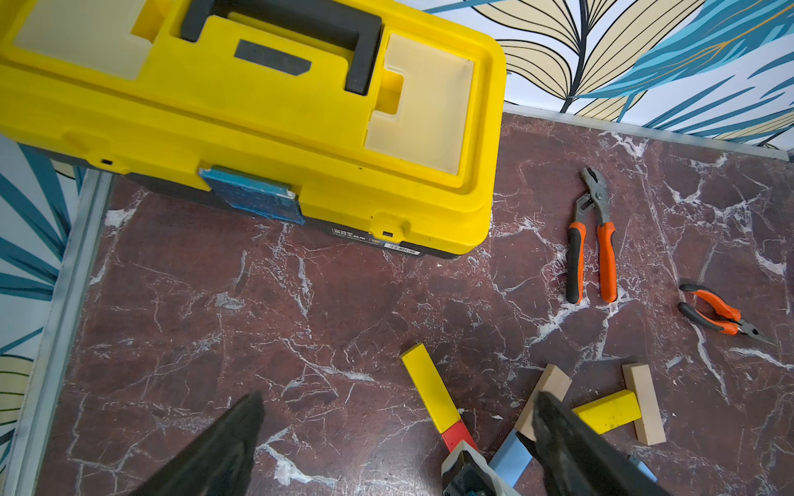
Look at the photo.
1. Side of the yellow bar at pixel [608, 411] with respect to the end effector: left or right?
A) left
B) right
B)
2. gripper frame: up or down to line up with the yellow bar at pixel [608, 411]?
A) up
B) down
B)
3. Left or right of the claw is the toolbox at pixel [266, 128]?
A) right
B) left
B)
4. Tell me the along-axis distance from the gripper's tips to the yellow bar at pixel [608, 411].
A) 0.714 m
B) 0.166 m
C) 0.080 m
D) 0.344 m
B)
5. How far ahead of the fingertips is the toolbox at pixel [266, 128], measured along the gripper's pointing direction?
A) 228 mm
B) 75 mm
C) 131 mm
C)
